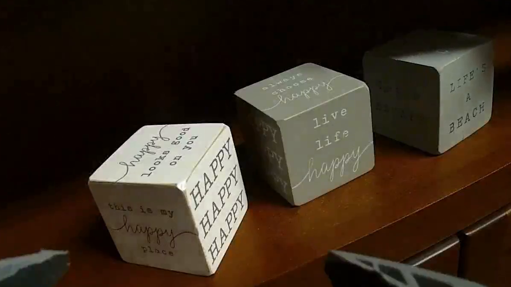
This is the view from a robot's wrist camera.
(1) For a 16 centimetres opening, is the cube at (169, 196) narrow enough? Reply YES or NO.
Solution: YES.
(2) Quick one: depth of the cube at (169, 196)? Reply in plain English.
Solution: The camera is 25.1 centimetres from the cube at (169, 196).
